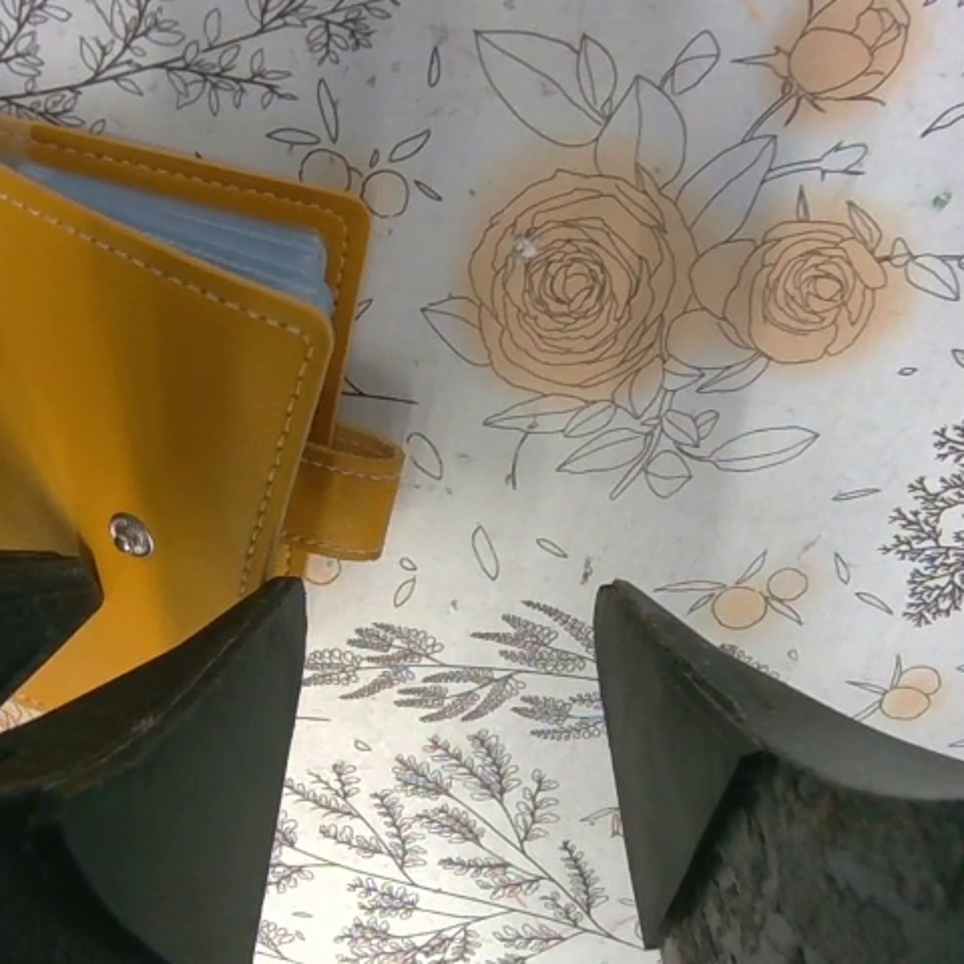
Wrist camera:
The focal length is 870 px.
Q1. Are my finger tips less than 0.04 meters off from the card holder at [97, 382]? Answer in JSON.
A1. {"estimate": false}

